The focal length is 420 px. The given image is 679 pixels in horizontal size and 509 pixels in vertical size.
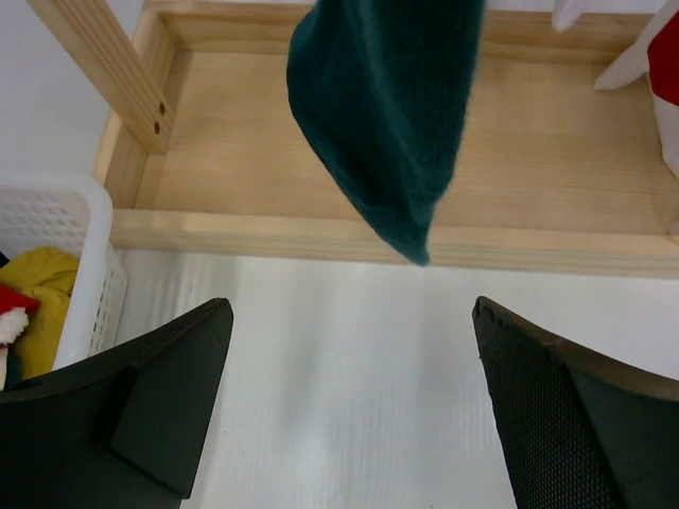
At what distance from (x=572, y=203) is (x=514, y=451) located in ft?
1.018

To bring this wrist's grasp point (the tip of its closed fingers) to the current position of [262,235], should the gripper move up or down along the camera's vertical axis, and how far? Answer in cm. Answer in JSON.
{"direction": "up", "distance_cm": 3.4}

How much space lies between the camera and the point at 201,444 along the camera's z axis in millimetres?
123

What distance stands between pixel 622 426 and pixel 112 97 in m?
0.366

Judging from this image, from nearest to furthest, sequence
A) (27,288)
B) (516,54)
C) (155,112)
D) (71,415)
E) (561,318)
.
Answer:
(71,415) < (27,288) < (561,318) < (155,112) < (516,54)

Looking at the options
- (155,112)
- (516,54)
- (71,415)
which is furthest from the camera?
(516,54)

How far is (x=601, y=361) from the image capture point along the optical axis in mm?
88

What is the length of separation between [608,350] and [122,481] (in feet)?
1.141

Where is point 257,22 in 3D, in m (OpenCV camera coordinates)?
(-0.084, -0.223, 0.395)

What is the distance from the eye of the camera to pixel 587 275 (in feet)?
1.120

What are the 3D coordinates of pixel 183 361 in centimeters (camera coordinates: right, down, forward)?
(-4.3, 2.8, 11.0)

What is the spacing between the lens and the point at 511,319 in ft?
0.385

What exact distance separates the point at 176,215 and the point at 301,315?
12.4 centimetres

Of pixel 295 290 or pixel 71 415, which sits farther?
pixel 295 290

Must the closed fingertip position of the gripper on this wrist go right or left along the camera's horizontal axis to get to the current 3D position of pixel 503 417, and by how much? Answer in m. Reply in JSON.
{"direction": "right", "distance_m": 0.045}

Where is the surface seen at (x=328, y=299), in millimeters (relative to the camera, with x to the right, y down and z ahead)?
(-14, 36, 340)

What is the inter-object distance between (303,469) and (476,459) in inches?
4.94

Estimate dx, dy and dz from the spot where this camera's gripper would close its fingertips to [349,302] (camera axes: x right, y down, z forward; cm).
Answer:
(0.3, 2.0, 19.0)

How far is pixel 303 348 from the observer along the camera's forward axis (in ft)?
1.075

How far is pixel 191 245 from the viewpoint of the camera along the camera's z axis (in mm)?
340

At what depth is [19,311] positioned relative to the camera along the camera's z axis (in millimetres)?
268

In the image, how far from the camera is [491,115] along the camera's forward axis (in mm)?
395

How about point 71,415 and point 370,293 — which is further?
point 370,293

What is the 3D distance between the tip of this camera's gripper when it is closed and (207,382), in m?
0.053

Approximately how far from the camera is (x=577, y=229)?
1.157 ft

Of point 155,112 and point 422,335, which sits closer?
point 422,335
